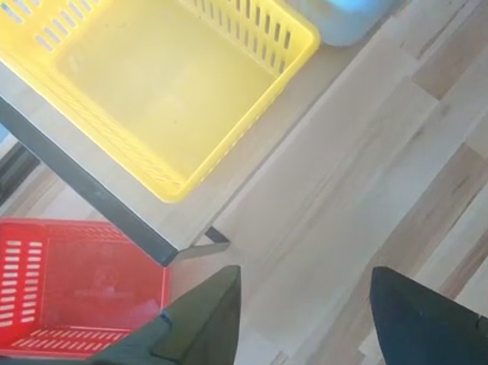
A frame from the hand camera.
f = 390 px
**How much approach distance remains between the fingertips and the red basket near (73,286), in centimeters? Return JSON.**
{"estimate_cm": 23.5}

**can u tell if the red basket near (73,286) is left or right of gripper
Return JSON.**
{"estimate": "left"}

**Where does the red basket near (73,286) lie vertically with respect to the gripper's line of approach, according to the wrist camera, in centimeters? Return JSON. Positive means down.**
{"down_cm": 13.7}

